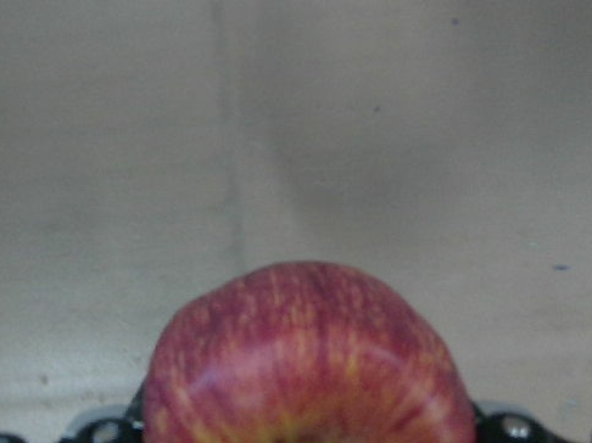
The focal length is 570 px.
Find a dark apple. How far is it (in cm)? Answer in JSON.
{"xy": [302, 359], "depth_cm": 10.7}
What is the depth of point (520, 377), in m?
0.232
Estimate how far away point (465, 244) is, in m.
0.230
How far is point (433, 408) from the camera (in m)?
0.112
